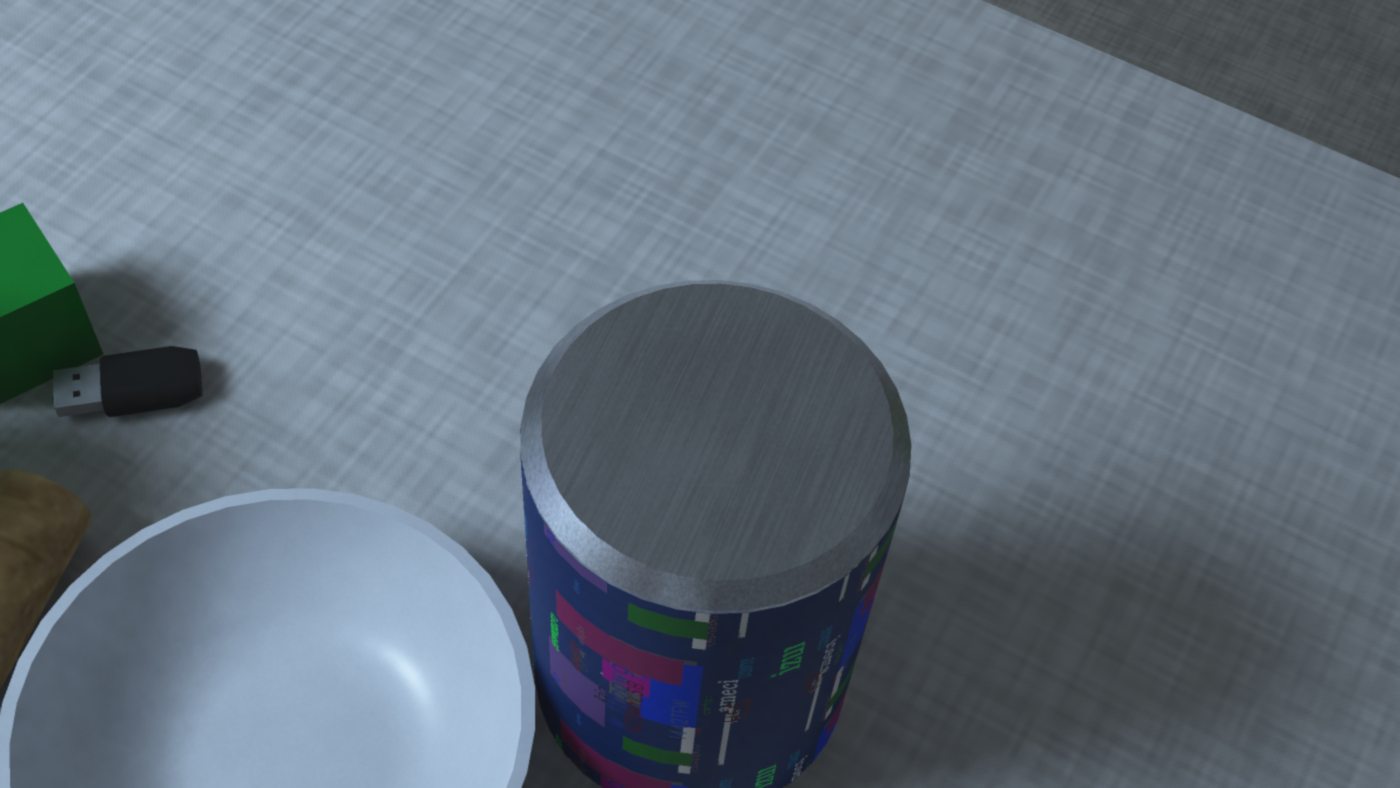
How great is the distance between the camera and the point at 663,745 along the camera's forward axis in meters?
0.357

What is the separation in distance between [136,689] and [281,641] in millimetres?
34

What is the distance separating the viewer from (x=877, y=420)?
0.325 meters

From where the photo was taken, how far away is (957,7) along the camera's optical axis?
0.546 metres

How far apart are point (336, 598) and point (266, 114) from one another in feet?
0.550

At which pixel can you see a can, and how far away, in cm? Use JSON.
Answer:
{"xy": [705, 532], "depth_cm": 30.9}

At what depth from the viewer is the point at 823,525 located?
12.26 inches

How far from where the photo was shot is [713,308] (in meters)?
0.337

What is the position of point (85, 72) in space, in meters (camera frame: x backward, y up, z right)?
(-0.511, 0.095, -0.182)

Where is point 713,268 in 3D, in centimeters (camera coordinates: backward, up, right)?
(-48.2, 3.5, 0.4)

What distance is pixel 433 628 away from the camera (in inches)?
15.82

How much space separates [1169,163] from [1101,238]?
38 millimetres

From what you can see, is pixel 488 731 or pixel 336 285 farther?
pixel 336 285

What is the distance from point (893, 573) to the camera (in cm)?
43.2

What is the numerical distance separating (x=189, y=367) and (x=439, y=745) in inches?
4.89

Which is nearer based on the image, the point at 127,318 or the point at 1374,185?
the point at 127,318

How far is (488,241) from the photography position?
0.484m

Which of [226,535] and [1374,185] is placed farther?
[1374,185]
